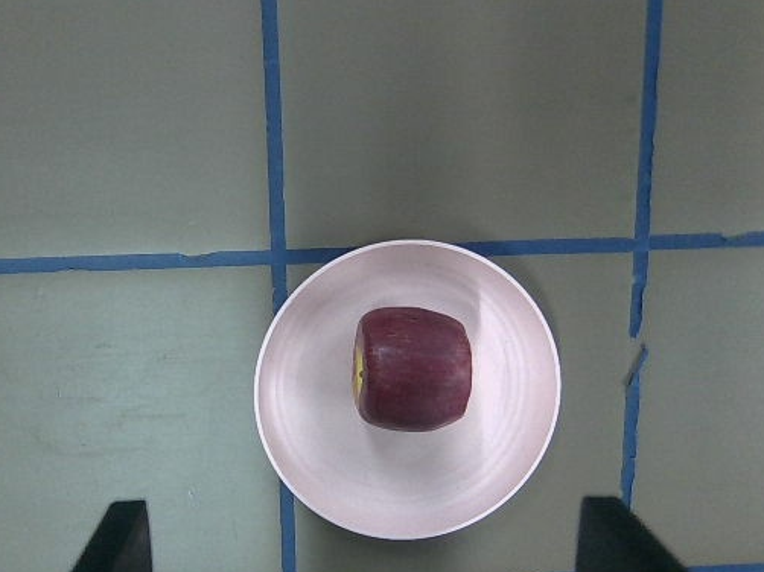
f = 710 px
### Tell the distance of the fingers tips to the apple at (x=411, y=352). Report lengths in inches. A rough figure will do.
10

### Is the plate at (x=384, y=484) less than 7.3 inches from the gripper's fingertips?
no

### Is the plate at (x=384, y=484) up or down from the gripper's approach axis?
down

